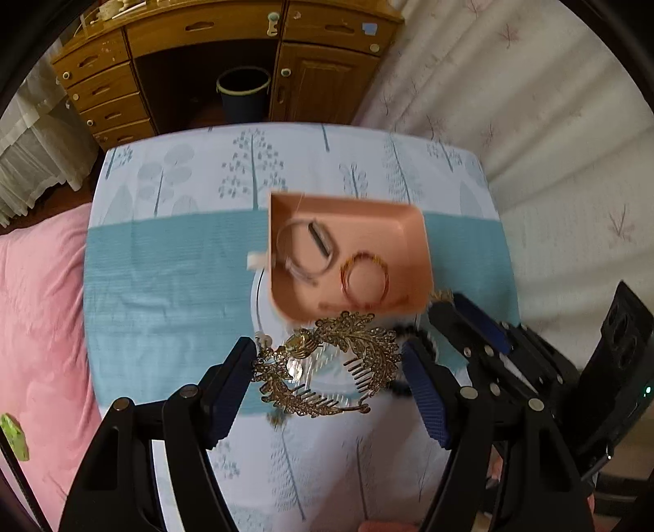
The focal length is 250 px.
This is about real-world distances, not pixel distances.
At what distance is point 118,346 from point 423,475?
1.448 ft

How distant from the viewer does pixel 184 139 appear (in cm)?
26.9

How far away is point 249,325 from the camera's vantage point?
254mm

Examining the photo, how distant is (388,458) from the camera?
10.21 inches

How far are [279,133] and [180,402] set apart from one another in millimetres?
337

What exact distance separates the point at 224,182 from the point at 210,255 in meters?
0.093

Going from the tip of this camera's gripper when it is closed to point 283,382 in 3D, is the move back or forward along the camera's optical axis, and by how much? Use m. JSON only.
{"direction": "back", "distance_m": 0.027}

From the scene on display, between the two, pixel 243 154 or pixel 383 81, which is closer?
pixel 243 154

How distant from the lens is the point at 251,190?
280mm

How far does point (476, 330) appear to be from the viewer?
13.2 centimetres

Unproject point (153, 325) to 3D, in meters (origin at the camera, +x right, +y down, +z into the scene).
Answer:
(-0.190, 0.053, 0.227)

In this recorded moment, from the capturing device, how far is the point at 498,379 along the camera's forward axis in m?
0.103

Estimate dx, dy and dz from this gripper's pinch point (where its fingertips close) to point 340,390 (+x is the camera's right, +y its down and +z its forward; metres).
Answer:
(0.017, 0.091, 0.133)

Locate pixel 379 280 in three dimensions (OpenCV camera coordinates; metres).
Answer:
(0.064, 0.003, 0.293)

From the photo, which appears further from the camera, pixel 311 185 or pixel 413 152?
pixel 413 152

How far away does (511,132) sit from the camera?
32.6cm

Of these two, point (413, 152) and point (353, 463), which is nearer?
point (353, 463)

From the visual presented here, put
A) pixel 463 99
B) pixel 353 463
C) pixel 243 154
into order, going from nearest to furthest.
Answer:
pixel 353 463 → pixel 243 154 → pixel 463 99

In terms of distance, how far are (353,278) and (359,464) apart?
236 millimetres

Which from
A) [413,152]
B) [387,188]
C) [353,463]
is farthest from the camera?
[413,152]

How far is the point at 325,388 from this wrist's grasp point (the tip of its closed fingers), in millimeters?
156

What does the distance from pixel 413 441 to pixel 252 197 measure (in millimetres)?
374

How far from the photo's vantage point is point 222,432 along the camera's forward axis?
7.0 cm

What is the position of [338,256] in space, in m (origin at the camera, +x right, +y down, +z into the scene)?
(0.015, -0.024, 0.288)

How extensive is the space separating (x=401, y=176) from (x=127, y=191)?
384 millimetres

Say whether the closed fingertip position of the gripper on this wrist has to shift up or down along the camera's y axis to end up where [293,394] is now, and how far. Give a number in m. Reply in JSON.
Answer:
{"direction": "down", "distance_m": 0.017}

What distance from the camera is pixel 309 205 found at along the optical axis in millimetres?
265
